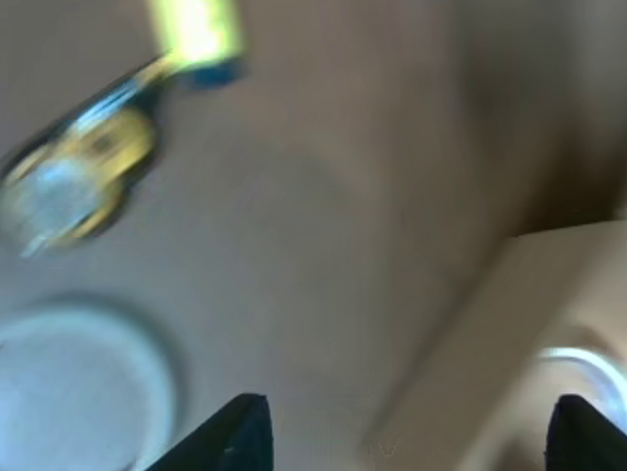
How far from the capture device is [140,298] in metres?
0.279

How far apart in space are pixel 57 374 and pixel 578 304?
0.707ft

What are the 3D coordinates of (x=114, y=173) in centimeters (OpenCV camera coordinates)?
(-8.6, -2.8, 27.9)

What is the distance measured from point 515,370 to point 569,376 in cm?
11.9

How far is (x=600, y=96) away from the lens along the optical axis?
315 mm

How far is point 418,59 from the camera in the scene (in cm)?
30.2

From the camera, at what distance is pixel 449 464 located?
0.201m

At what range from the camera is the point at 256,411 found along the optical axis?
9.1 cm

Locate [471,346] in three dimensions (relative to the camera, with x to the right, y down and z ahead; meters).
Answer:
(0.069, 0.049, 0.256)

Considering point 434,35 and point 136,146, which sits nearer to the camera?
point 136,146

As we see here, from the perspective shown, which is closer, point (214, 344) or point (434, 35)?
point (214, 344)

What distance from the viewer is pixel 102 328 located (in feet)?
0.905

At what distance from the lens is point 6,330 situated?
27.1cm

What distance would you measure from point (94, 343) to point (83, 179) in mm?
71

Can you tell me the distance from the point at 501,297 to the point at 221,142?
14.9 centimetres

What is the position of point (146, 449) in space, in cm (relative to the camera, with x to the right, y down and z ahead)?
(-7.1, 9.3, 27.5)

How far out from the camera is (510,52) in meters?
0.309

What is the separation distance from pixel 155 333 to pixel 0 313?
6.2 centimetres

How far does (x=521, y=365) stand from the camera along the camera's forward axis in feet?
0.671

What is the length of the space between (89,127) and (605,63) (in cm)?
27.1
